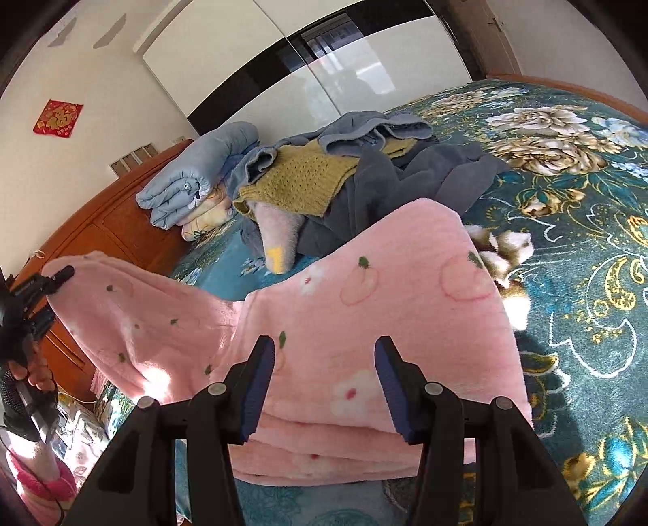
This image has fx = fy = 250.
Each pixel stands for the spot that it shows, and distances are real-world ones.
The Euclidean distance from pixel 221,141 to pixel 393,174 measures 108.8 cm.
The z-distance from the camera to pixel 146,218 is 101.7 cm.
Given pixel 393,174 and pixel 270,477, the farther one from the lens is pixel 393,174.
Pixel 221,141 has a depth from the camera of 101.2 cm.
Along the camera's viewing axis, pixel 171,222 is 107.5 cm out.
